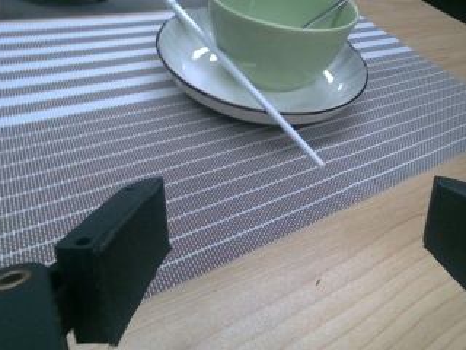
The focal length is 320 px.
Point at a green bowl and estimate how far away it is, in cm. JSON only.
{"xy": [281, 54], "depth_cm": 22.3}
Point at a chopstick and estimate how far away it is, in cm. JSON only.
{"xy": [181, 15], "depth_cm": 27.3}
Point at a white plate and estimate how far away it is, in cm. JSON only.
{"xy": [326, 98], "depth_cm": 27.5}
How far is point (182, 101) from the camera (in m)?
0.256
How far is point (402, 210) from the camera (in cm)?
21.5
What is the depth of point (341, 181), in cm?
22.5
